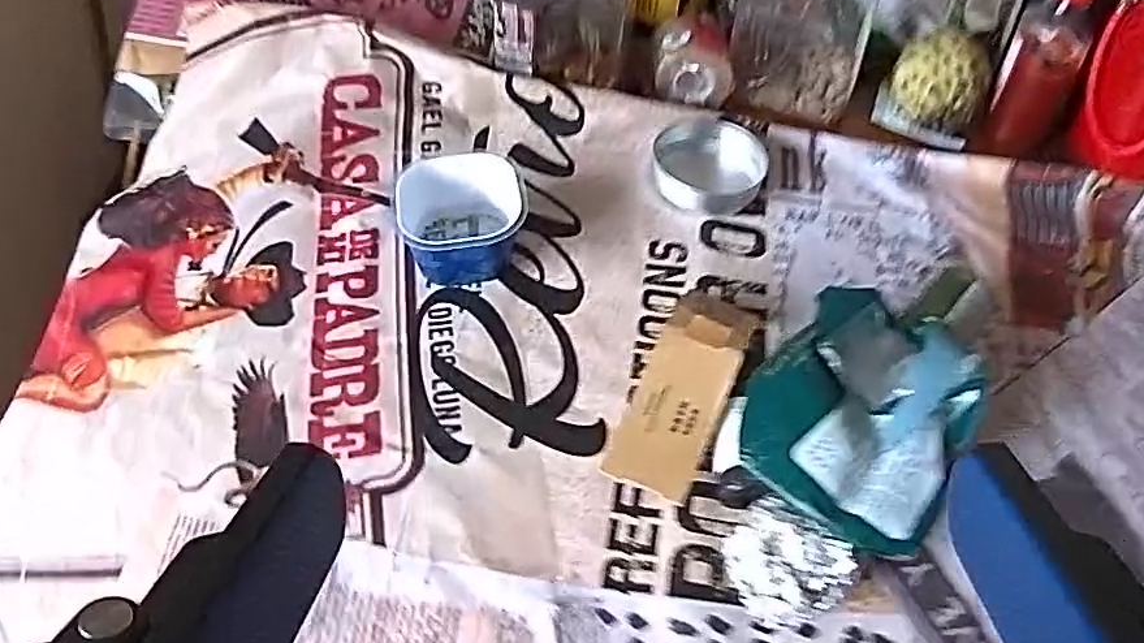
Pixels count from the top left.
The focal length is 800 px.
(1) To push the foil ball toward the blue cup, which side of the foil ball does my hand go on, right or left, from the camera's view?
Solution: right
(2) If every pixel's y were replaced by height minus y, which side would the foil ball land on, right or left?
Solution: right
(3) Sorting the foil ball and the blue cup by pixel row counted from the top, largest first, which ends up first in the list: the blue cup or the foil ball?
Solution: the foil ball
